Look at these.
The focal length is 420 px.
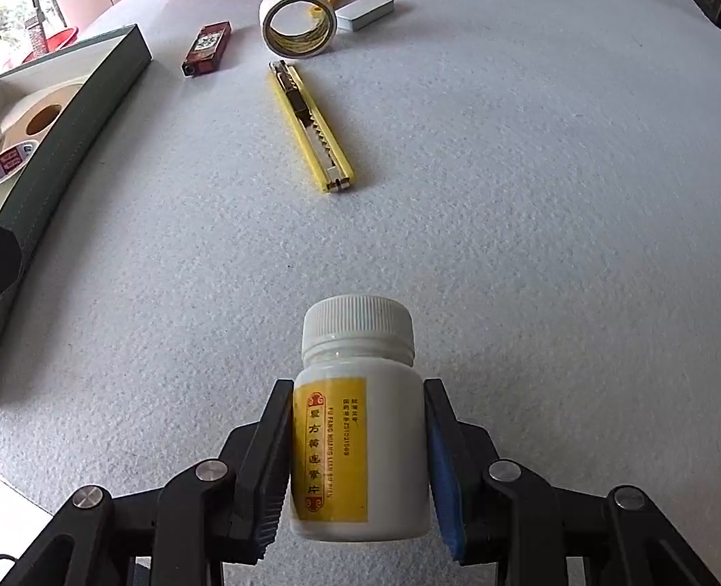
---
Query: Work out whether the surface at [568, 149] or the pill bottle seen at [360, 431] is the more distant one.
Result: the surface at [568, 149]
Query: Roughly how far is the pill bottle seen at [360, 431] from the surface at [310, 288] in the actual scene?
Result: 3 inches
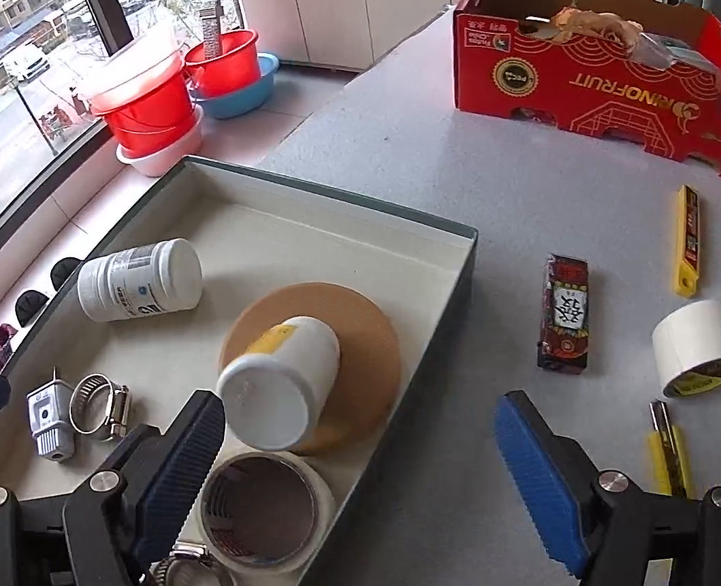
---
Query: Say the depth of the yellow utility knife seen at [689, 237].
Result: 8 inches
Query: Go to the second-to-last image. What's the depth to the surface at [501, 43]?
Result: 9 inches
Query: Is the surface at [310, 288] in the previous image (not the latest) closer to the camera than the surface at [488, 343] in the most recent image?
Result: yes
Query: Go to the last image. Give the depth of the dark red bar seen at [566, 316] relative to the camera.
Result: 7 inches
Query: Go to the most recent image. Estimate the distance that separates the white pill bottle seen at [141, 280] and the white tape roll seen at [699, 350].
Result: 11 inches
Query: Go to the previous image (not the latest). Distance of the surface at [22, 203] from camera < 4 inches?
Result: no
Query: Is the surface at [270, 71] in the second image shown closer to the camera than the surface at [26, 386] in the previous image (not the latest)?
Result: no
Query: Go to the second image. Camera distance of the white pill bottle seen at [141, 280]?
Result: 8 inches
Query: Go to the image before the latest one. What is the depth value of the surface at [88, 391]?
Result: 6 inches
